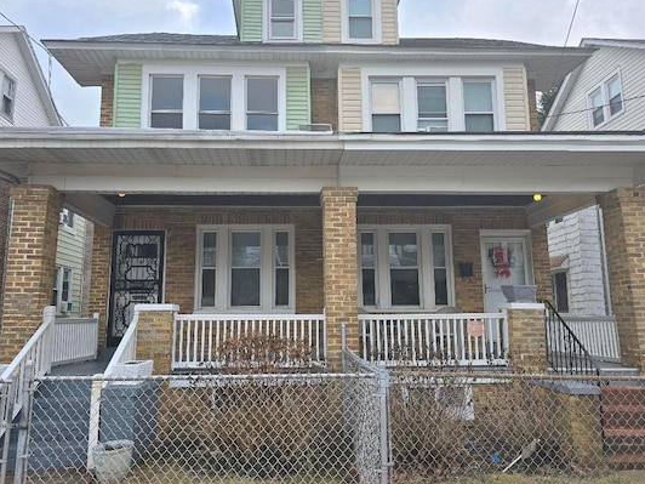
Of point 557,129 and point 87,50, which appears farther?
point 557,129

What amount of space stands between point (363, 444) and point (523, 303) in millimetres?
3716

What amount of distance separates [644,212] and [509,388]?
3.58 m

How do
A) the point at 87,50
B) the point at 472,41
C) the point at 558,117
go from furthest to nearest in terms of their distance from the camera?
the point at 558,117 → the point at 472,41 → the point at 87,50

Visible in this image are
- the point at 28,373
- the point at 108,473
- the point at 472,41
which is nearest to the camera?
the point at 28,373

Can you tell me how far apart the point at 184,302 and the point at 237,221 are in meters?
1.91

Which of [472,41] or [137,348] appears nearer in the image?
[137,348]

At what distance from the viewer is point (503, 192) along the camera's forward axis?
25.3 ft

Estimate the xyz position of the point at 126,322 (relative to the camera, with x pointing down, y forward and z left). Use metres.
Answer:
(1.63, 9.75, 3.99)

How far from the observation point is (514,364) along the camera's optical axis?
727 centimetres

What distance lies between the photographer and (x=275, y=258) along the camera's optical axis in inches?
387

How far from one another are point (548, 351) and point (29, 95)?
17378 mm

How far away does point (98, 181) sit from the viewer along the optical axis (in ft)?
23.8

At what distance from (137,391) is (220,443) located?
1172 millimetres

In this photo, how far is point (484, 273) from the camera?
10299 mm

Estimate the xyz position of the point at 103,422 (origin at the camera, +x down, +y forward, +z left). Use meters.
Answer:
(2.14, 5.67, 2.59)

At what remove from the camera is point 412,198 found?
947 centimetres

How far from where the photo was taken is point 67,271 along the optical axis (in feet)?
57.6

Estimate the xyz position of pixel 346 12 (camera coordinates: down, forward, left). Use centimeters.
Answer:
(-516, 1094, -53)

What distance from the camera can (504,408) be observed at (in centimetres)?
626

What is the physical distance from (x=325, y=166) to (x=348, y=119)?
2.66 meters

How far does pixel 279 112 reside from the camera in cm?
966
